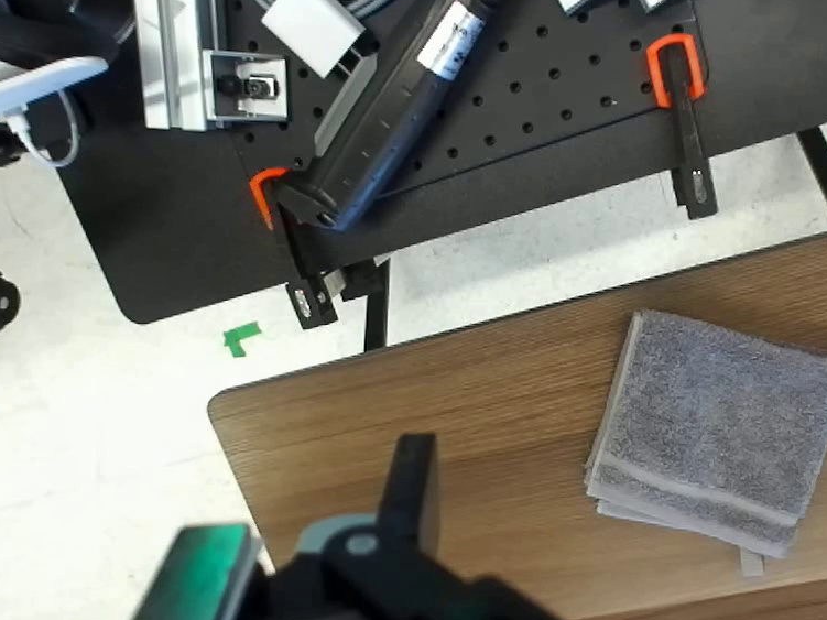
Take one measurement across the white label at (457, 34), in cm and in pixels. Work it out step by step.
Real size: about 3.9 cm
Edge pixels: (433, 70), (471, 14)
Size in the image = sqrt((471 - 433)^2 + (70 - 14)^2) = 68 px
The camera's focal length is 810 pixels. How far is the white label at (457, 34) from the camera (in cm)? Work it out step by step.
Distance from the camera = focal length * real size / size in the image = 810 * 3.9 / 68 = 46.5 cm
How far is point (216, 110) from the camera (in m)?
0.516
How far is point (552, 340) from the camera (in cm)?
65.8
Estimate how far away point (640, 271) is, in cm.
134.5
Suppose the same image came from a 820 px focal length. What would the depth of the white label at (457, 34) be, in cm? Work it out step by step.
Distance from the camera = focal length * real size / size in the image = 820 * 3.9 / 68 = 47.0 cm
